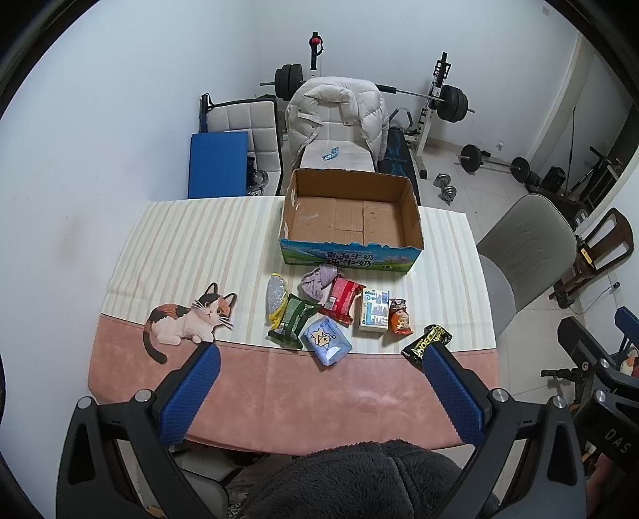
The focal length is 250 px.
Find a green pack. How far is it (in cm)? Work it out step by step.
Location: (291, 321)
Opposite edges: (283, 344), (303, 300)
Span in pixels = sqrt((303 - 283)^2 + (344 - 300)^2) = 48 px
Physical span: about 10.4 cm
Depth = focal length * physical span / span in pixels = 250 * 10.4 / 48 = 54.2 cm
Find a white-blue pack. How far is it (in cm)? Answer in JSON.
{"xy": [374, 310], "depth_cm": 52.6}
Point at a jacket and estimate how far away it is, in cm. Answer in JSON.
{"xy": [370, 106], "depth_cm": 111.4}
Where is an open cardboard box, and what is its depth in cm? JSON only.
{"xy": [351, 218], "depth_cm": 67.0}
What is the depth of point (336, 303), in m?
0.533
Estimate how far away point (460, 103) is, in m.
1.242
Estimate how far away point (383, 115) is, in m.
1.162
